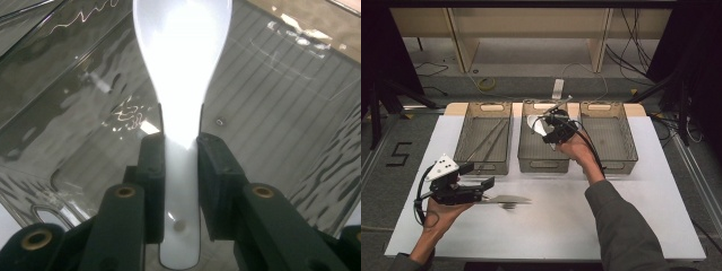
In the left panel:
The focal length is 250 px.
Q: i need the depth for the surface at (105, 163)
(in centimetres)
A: 19.2 cm
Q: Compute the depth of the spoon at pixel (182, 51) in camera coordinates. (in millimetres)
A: 88 mm
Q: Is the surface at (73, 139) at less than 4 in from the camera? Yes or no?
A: No
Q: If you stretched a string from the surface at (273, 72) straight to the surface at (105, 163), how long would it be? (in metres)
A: 0.163 m
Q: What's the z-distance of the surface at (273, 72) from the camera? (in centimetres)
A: 22.2 cm
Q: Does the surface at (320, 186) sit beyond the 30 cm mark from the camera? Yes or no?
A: No
